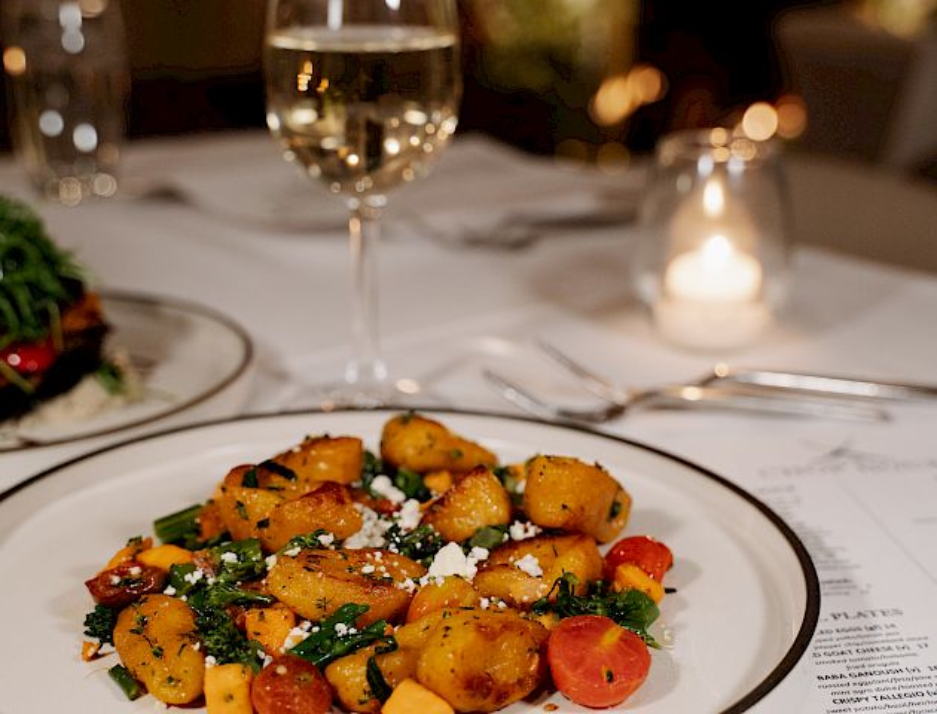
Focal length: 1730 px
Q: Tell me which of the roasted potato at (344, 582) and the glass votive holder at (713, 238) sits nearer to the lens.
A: It looks like the roasted potato is nearer.
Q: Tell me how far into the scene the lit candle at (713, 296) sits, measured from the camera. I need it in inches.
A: Looks like 31.8 inches.
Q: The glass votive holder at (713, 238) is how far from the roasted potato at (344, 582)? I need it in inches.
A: Looks like 12.9 inches.
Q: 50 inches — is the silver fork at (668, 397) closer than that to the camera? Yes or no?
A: yes
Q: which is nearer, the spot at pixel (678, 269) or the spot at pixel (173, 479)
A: It looks like the spot at pixel (173, 479) is nearer.
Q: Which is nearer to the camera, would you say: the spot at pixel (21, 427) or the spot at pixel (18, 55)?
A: The spot at pixel (21, 427), I think.
